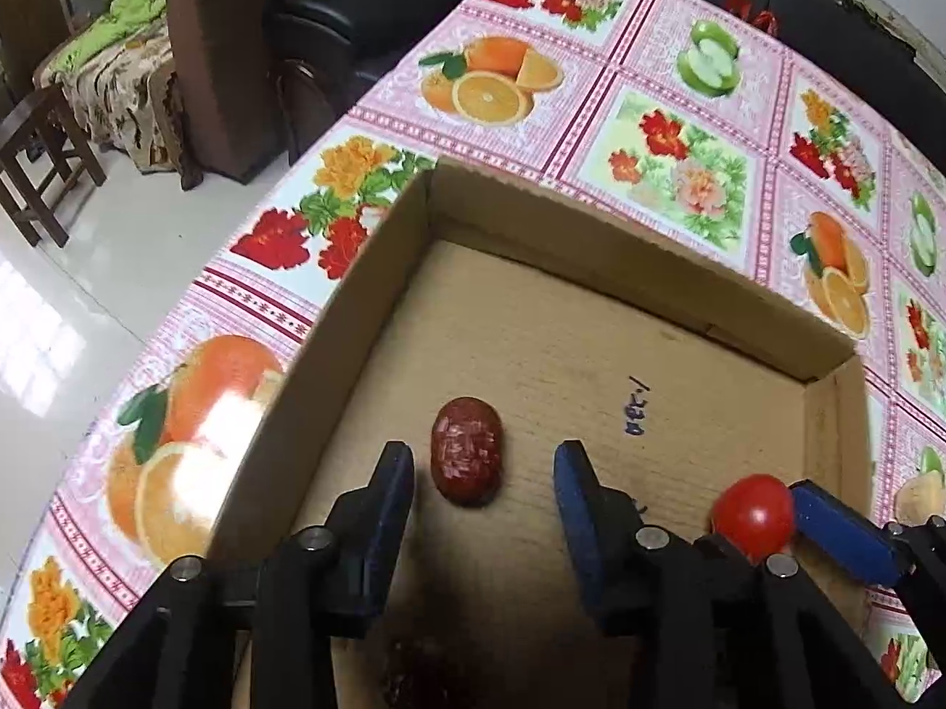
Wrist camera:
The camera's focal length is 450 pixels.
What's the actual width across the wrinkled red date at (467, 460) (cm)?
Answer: about 2.1 cm
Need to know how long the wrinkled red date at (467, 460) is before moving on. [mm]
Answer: about 34 mm
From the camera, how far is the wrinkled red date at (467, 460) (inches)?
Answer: about 4.9 in
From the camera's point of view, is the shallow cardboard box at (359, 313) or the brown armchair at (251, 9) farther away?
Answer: the brown armchair
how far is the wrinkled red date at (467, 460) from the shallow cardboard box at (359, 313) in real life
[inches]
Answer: about 2.3 in
